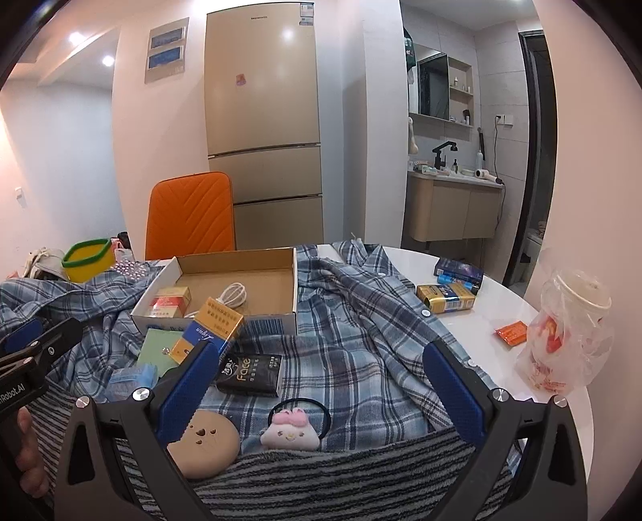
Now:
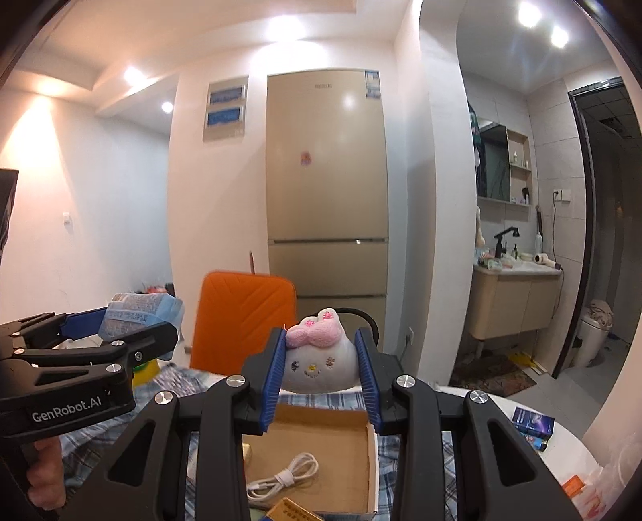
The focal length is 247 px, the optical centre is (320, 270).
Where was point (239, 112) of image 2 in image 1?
[179, 51]
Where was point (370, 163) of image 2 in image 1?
[301, 79]
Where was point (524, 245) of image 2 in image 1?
[465, 162]
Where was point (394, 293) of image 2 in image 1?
[334, 203]
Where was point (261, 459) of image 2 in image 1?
[199, 300]
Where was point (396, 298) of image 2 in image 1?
[337, 208]
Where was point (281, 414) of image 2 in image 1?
[217, 266]
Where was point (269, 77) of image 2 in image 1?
[208, 15]
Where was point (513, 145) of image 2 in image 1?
[455, 71]
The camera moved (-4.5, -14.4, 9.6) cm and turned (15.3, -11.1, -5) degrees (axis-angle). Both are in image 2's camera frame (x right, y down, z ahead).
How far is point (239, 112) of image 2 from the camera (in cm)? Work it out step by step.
Match in image 1: (179, 51)
Lens distortion: too large to triangulate
Estimated depth ≈ 135.2 cm
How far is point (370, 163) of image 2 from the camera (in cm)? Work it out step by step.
Match in image 1: (301, 79)
Lens distortion: too large to triangulate
Estimated depth ≈ 94.6 cm
